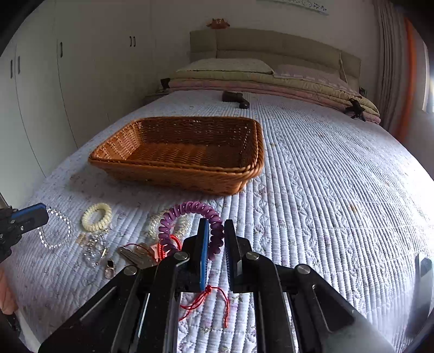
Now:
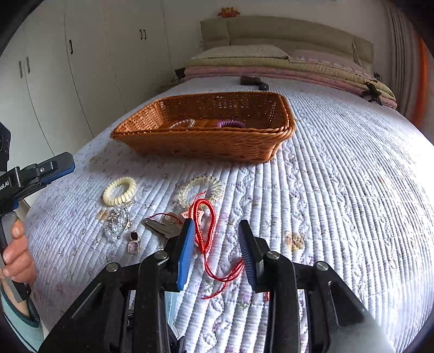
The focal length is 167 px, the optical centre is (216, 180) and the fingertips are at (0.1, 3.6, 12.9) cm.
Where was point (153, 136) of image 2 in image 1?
[127, 167]
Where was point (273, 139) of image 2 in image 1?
[239, 179]
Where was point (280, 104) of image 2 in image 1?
[253, 134]
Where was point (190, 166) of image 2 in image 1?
[162, 195]
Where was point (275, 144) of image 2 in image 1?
[241, 182]
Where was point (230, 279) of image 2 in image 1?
[193, 308]
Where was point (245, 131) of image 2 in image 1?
[212, 170]
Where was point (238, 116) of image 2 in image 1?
[212, 142]
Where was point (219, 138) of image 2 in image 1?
[188, 174]
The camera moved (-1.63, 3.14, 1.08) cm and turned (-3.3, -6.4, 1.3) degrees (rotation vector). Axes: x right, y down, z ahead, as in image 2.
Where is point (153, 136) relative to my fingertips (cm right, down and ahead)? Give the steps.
Match in image 1: (127, 167)
Lens distortion: too large to triangulate
Depth by eye ≈ 20.5 cm
Right of the camera ≈ -8.3 cm
Down from the camera ≈ -5.9 cm
From the fingertips = (right, down, depth) - fingertips = (-8.3, -5.9, 20.5) - (0.1, 3.6, 12.9) = (-8.4, -9.5, 7.6) cm
Between the fingers? no
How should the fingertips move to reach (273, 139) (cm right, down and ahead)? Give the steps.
Match in image 1: (239, 179)
Lens distortion: too large to triangulate
Depth by eye ≈ 16.5 cm
Right of the camera ≈ 6.0 cm
Down from the camera ≈ -4.4 cm
From the fingertips = (right, down, depth) - fingertips = (6.0, -4.4, 16.5) - (0.1, 3.6, 12.9) = (5.9, -8.0, 3.6) cm
Between the fingers? no
